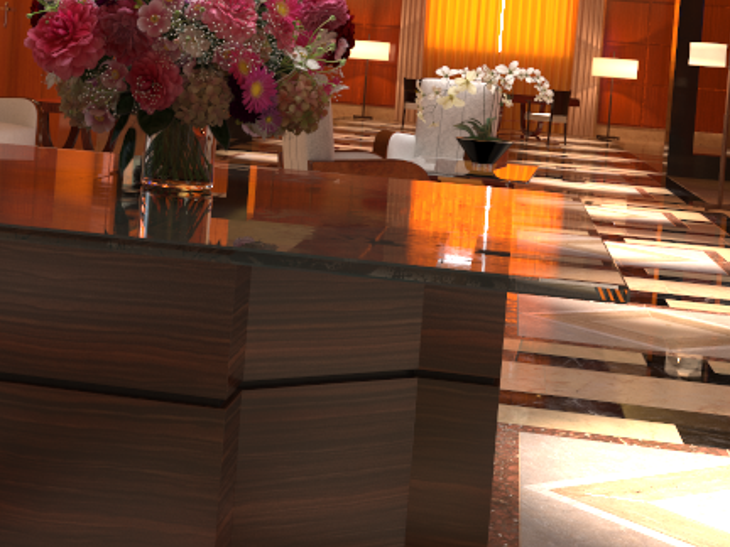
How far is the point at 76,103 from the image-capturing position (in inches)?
108

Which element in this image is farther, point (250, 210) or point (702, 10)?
point (702, 10)

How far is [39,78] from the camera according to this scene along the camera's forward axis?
13649 millimetres

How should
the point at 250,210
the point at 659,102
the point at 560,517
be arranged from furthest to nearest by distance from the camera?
the point at 659,102 → the point at 560,517 → the point at 250,210

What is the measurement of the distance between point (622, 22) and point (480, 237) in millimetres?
27470

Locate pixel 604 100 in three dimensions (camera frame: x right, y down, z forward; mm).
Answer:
(4596, -3356, 29344)

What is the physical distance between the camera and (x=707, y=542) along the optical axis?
3.58 meters

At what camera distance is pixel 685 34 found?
58.4 ft

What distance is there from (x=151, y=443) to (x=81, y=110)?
29.2 inches

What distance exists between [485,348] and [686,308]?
481cm

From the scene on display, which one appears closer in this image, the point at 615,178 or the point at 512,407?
the point at 512,407

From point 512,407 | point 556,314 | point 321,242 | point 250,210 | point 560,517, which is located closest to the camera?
point 321,242

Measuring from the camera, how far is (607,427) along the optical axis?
15.1ft

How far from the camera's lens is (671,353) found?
5.99 meters

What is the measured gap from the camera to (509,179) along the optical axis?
776cm

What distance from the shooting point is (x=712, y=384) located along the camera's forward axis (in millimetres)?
5461

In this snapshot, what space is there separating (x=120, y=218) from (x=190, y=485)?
1.36 feet

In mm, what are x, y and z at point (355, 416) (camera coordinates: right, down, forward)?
(-18, 235, 2567)

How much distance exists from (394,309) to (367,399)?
6.1 inches

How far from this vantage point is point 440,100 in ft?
28.0

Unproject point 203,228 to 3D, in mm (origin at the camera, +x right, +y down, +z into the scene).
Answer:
(-244, -67, 2275)

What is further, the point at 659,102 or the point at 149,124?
the point at 659,102

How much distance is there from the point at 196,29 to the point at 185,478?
84 cm
